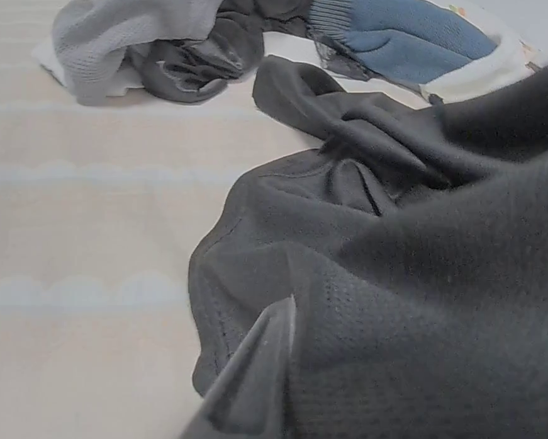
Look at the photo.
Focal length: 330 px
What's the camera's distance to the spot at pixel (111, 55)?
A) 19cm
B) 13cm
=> A
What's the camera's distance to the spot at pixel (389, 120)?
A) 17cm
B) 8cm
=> A
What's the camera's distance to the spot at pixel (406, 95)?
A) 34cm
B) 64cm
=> A
